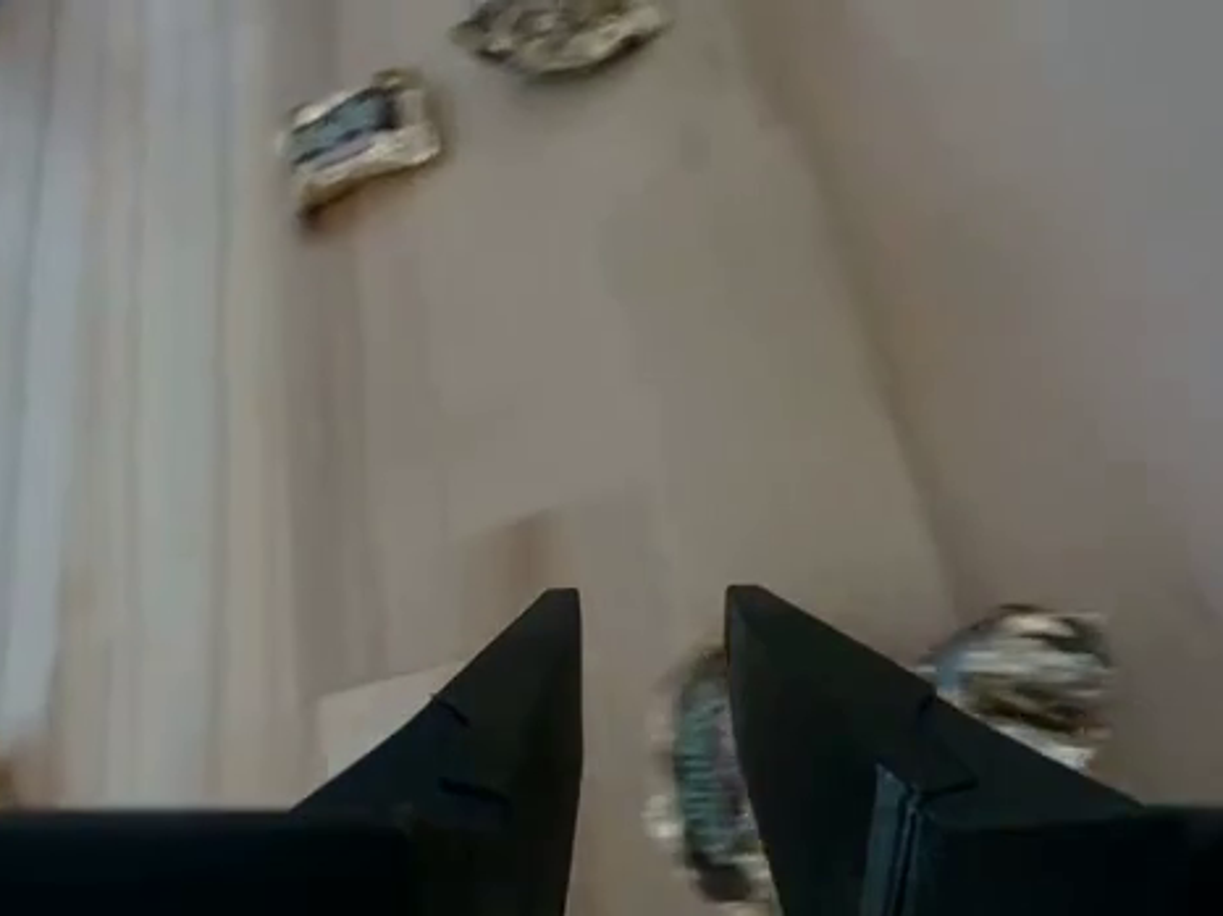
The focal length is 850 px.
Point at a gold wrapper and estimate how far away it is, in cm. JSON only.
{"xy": [363, 135], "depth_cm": 22.2}
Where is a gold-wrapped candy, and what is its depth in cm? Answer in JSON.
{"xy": [573, 43], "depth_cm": 19.8}
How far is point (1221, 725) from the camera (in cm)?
11.8
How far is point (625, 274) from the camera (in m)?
0.184
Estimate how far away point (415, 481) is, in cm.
19.6
